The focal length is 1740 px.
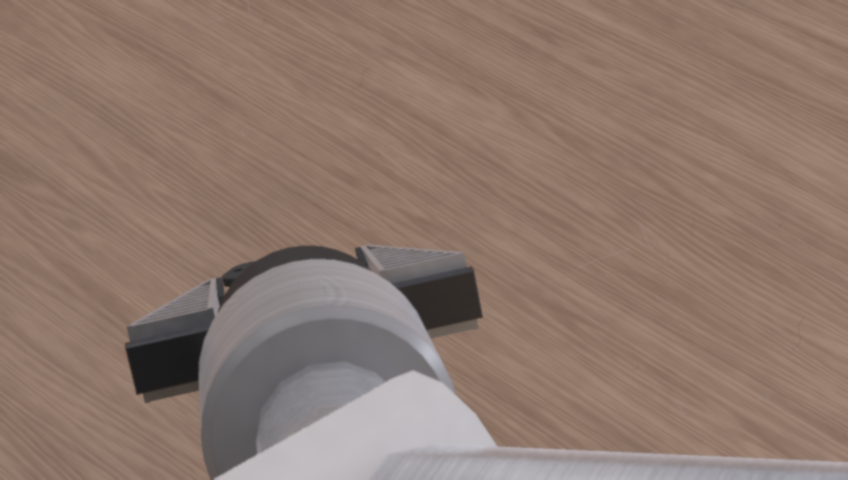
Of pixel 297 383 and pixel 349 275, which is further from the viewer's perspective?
pixel 349 275

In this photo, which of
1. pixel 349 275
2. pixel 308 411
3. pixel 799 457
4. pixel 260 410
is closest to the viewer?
pixel 308 411

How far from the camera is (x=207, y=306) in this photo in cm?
59.0

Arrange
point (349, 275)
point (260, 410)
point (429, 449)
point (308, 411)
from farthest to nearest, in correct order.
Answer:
point (349, 275)
point (260, 410)
point (308, 411)
point (429, 449)

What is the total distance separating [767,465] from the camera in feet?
1.11

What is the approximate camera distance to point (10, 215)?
1.18m

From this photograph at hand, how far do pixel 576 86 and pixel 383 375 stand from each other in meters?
0.85

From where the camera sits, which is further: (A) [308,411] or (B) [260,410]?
(B) [260,410]

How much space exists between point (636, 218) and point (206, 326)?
2.168ft

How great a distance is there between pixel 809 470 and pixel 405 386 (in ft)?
0.38

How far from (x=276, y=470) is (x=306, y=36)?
977 mm

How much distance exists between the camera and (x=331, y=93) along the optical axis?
1293 mm

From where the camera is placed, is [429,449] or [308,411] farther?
[308,411]

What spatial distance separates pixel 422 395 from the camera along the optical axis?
0.41m

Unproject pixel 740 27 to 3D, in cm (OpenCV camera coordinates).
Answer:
(24.9, -16.7, 137.1)

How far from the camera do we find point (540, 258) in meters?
1.17

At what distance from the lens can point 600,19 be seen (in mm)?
1373

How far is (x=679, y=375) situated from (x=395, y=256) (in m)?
0.51

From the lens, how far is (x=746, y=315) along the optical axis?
1135 mm

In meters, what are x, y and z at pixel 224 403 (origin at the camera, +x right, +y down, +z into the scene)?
(-0.054, 0.044, 0.473)

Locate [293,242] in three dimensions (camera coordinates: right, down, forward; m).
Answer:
(-0.088, 0.002, 1.173)

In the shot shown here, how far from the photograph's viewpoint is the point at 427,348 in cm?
48.0

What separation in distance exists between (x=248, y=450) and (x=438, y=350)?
0.63 metres
